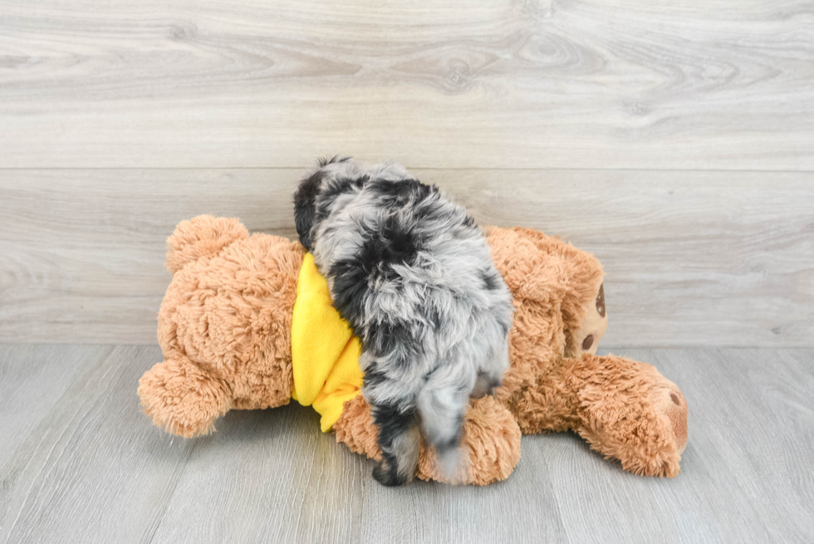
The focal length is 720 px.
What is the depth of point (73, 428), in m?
0.721
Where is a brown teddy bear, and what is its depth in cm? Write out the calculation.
Location: (533, 394)
Opposite edges: (159, 320), (683, 399)
Apparent size = sqrt((683 - 159)^2 + (399 - 320)^2) = 530 px
Real size ≈ 49.6 cm
Depth = focal length * real size / apparent size = 720 * 49.6 / 530 = 67.4 cm
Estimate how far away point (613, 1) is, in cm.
72.8
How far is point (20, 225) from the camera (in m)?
0.810
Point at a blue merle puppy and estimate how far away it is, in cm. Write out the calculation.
Location: (409, 301)
Opposite edges: (364, 167), (456, 468)
Apparent size = sqrt((456 - 364)^2 + (468 - 167)^2) = 315 px
Real size ≈ 26.1 cm
Depth = focal length * real size / apparent size = 720 * 26.1 / 315 = 59.7 cm
